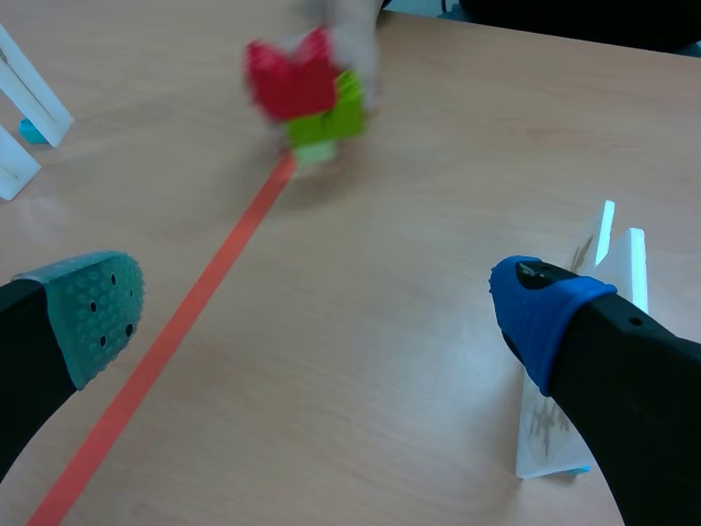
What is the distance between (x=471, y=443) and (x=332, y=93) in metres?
0.27

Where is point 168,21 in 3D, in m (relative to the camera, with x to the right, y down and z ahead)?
(-0.272, -0.345, 0.609)

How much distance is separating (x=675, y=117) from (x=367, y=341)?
0.41 meters

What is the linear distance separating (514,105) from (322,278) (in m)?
0.30

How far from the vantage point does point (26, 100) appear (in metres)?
0.43

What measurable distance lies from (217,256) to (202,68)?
0.979 feet

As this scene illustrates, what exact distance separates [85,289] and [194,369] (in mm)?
258

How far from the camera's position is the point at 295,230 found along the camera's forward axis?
1.290 feet

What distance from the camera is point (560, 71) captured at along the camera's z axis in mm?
503

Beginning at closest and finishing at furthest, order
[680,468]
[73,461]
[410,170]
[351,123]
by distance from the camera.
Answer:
[680,468] < [73,461] < [351,123] < [410,170]

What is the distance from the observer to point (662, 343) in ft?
0.21

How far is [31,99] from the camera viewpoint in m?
0.44

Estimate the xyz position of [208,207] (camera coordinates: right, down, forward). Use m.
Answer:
(-0.143, -0.051, 0.412)

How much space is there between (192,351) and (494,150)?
1.123 feet

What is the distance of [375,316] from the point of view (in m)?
0.34

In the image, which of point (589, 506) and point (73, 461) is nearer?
point (589, 506)

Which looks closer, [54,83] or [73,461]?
[73,461]

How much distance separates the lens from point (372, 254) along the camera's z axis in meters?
0.38

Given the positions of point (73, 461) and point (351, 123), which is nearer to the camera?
point (73, 461)

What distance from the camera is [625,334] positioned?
72mm

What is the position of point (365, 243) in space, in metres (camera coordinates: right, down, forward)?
(0.007, -0.015, 0.382)

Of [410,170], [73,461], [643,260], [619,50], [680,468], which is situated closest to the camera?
[680,468]

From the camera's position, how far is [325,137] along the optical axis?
0.37m
